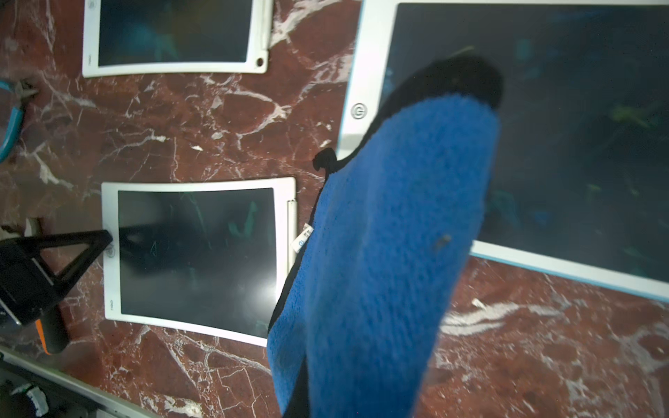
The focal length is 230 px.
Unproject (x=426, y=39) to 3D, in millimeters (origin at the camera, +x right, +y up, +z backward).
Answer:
(79, 126, -190)

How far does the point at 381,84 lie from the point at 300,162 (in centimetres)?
9.5

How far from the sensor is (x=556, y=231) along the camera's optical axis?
172 mm

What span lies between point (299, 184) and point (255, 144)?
6.1 cm

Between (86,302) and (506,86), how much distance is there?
0.508 meters

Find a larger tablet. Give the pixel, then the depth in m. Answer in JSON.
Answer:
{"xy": [579, 144], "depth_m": 0.167}

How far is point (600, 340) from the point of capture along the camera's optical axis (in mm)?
171

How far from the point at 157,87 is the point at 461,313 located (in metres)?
0.374

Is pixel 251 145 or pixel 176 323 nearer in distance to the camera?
pixel 251 145

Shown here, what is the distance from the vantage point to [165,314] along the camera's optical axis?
0.269 meters

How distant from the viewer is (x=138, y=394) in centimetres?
28.5

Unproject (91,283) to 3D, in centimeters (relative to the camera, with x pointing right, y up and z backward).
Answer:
(-30.4, -9.3, -30.1)

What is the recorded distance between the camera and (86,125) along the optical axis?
0.295 metres

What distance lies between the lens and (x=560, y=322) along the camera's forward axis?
0.177m

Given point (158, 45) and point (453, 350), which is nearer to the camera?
point (453, 350)

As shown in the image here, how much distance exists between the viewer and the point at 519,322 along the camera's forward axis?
0.183m

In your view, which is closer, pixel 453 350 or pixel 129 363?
pixel 453 350

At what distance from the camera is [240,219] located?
23.8cm
